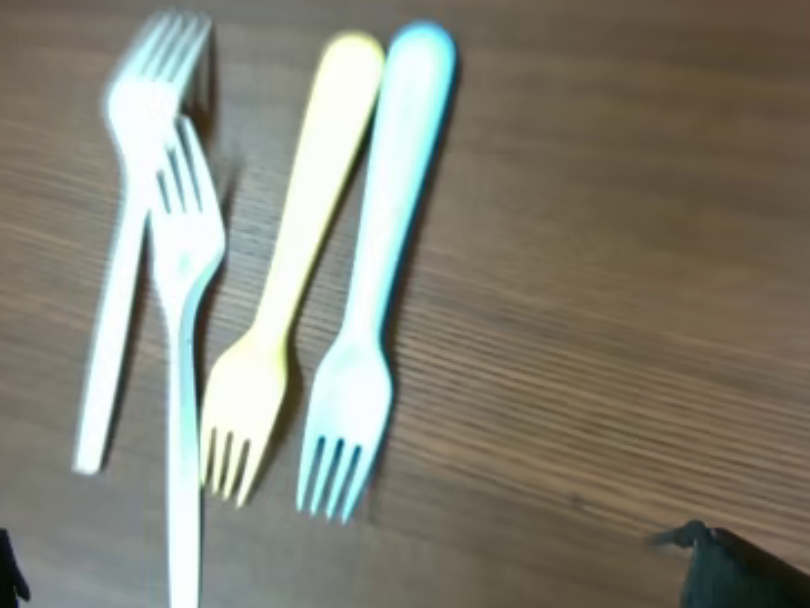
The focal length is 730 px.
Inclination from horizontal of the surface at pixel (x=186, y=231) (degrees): 5
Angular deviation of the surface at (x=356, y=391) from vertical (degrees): 86
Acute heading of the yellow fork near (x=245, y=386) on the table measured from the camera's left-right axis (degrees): 73
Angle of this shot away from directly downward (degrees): 11
